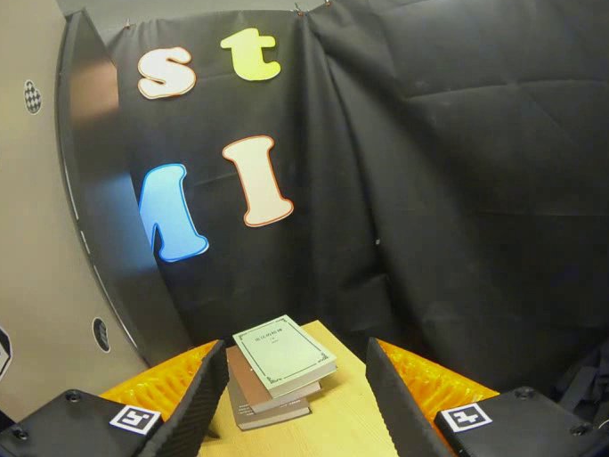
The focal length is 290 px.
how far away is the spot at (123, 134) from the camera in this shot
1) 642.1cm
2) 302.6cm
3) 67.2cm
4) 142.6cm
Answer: 3
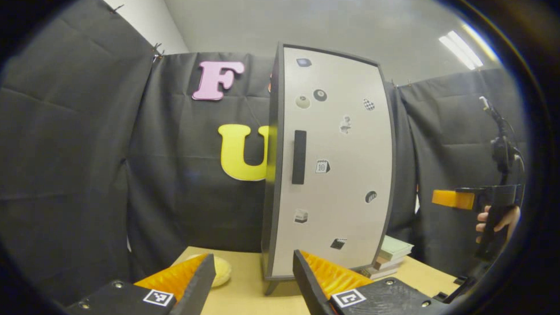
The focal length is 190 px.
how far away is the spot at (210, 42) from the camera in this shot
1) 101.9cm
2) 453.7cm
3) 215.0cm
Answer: 3
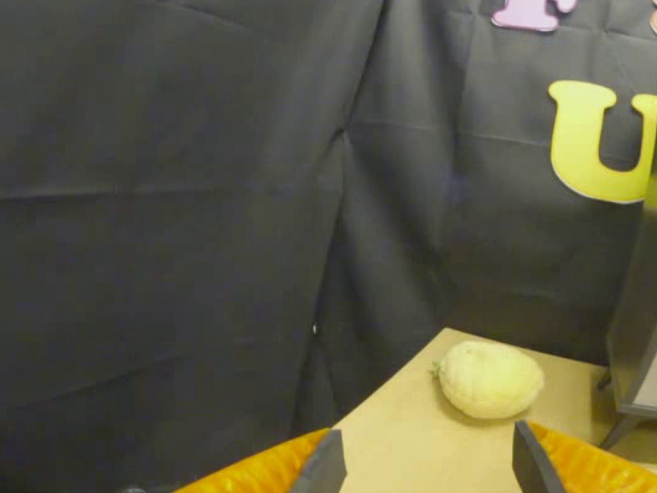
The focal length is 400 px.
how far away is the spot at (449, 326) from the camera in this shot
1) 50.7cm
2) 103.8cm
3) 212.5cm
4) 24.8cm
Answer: 2
